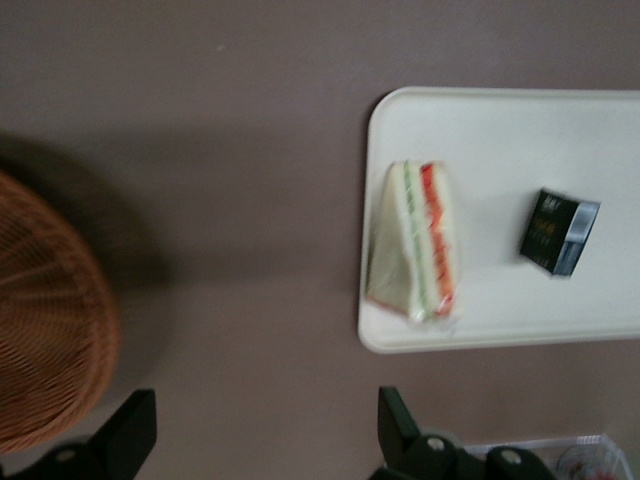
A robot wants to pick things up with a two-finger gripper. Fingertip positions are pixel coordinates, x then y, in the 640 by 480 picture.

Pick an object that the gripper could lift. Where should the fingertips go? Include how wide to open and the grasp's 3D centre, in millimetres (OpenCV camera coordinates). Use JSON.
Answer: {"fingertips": [[375, 213], [468, 207]], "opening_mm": 85, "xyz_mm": [88, -31, 344]}

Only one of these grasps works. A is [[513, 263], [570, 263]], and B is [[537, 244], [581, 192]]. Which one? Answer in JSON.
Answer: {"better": "A", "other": "finger_hits_object"}

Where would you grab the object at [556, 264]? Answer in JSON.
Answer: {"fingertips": [[535, 272], [572, 186]]}

